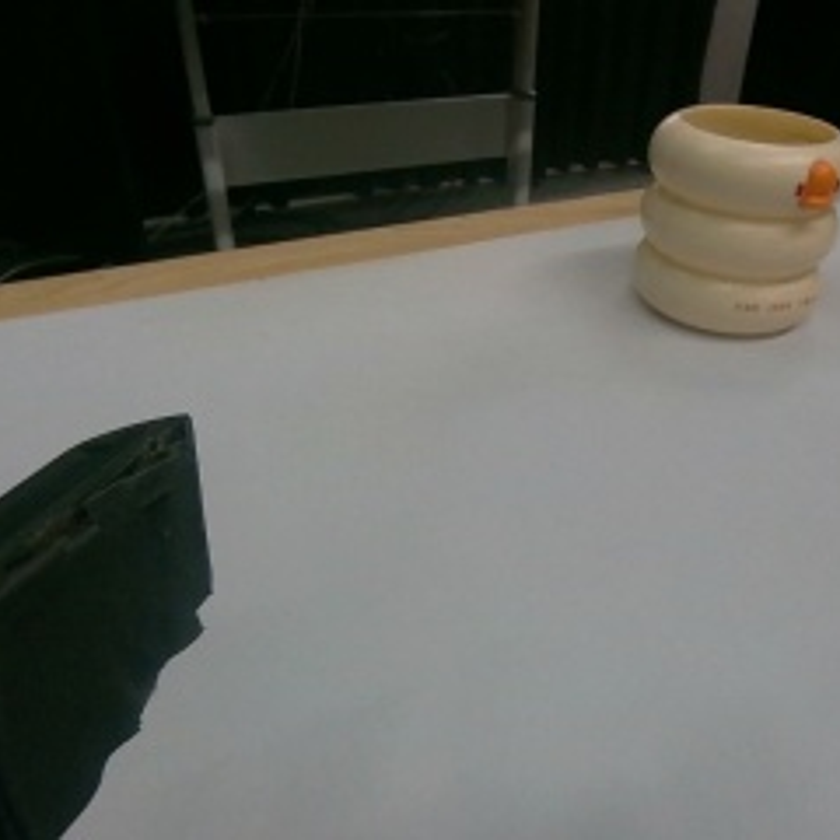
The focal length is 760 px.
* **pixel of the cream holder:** (x=747, y=218)
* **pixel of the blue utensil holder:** can't see any blue utensil holder
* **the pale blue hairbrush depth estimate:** not in this picture
